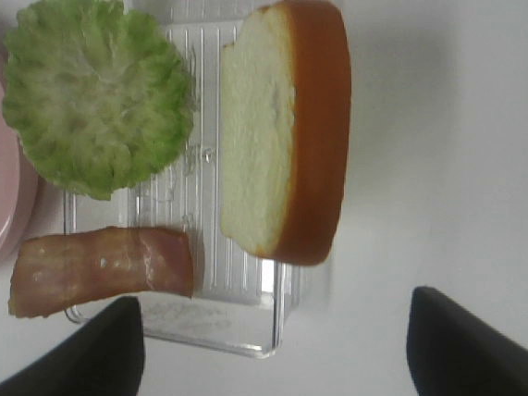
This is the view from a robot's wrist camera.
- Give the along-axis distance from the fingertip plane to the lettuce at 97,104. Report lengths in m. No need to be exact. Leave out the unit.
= 0.18
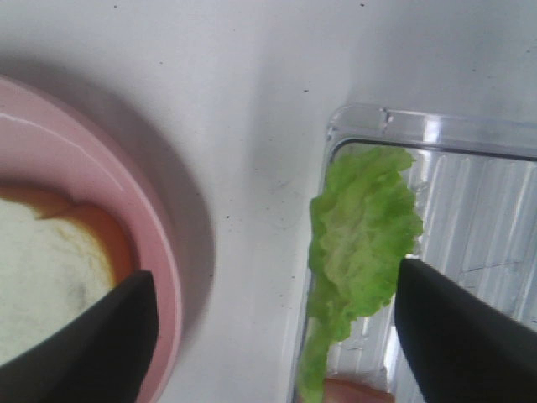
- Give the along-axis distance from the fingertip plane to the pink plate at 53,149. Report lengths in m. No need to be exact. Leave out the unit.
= 0.10
